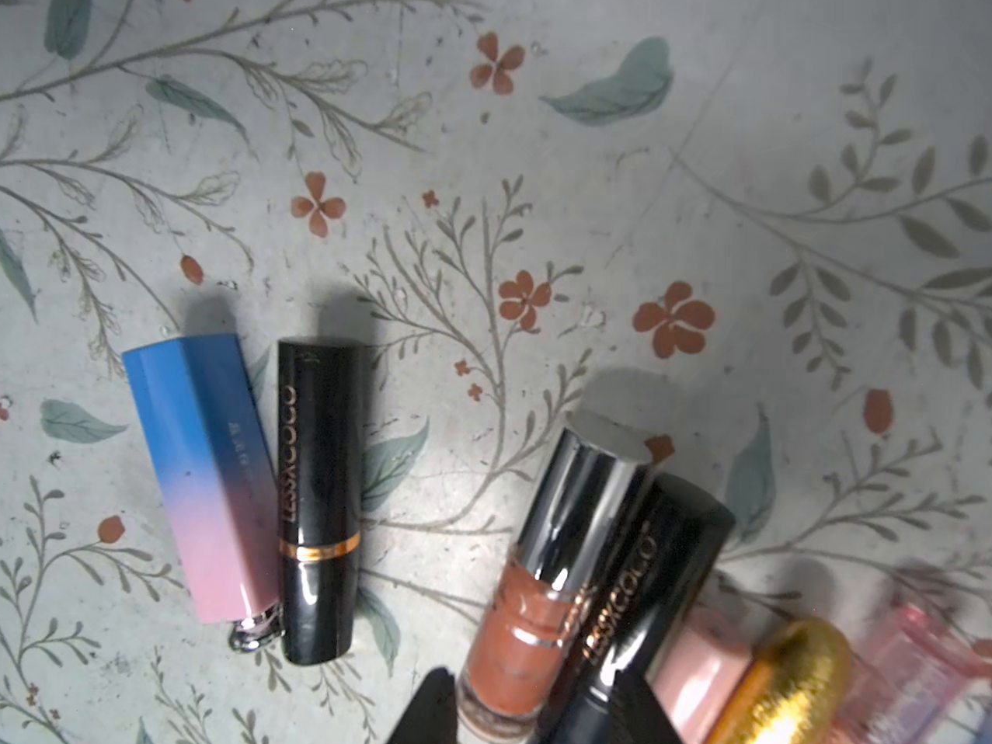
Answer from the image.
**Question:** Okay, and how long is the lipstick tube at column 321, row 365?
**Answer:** Physically, the lipstick tube at column 321, row 365 is about 7.6 cm in length.

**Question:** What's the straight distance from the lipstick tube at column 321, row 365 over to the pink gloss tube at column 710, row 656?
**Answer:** The segment joining the lipstick tube at column 321, row 365 and the pink gloss tube at column 710, row 656 has a length of 10.6 cm.

